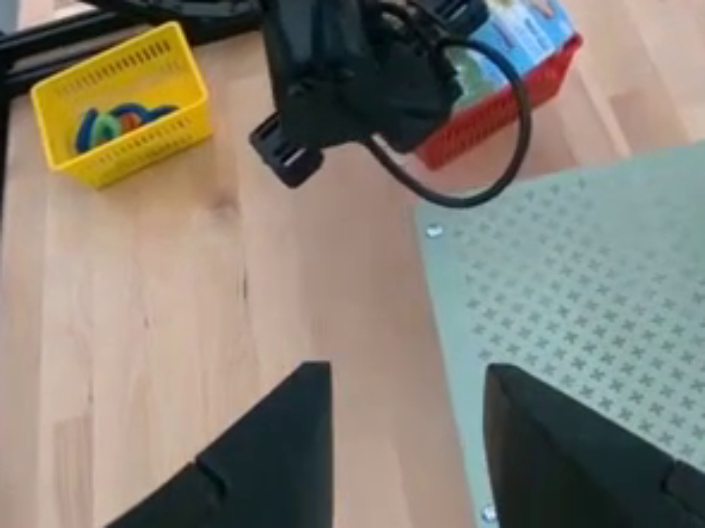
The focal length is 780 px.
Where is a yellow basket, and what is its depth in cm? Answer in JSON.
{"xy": [144, 75], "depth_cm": 75.2}
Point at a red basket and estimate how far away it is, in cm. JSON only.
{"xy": [483, 115], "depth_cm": 59.0}
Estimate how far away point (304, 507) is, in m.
0.076
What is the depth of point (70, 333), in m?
0.656
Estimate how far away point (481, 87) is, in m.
0.561
